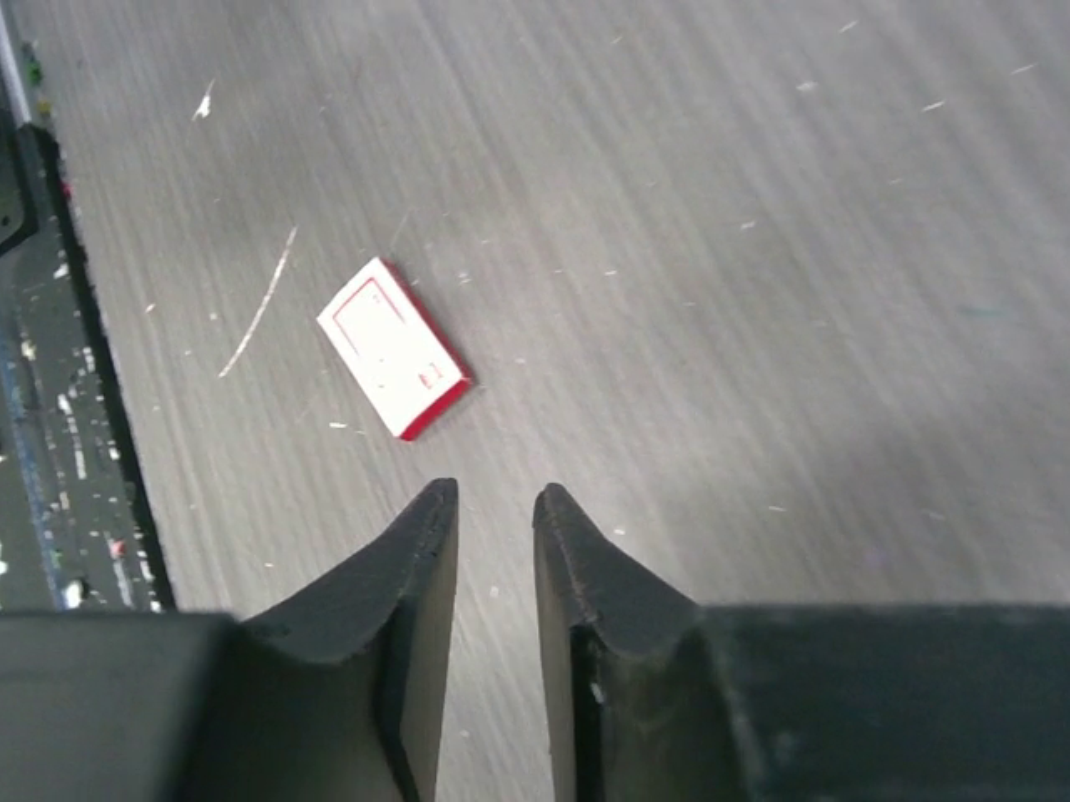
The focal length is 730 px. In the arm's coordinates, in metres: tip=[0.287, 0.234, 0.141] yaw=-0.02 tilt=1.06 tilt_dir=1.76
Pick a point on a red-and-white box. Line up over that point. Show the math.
Red-and-white box: at (408, 371)
Spot straight below the gripper: (616, 507)
Error right in the picture ≈ -0.081 m
Error up in the picture ≈ 0.055 m
Picture right, in the arm's axes = (cos(yaw), sin(yaw)) = (cos(-0.02), sin(-0.02)) = (1.000, -0.020)
Picture up, in the arm's axes = (-sin(yaw), cos(yaw)) = (0.020, 1.000)
Move = error right × picture right + error up × picture up = -0.081 × (1.000, -0.020) + 0.055 × (0.020, 1.000) = (-0.080, 0.057) m
Goal = tip + move = (0.287, 0.234) + (-0.080, 0.057) = (0.207, 0.291) m
Distance to move = √((-0.080)² + 0.057²) = 0.098 m
Lined up to begin with (within 0.02 m)? 0.098 ≥ 0.02, so no
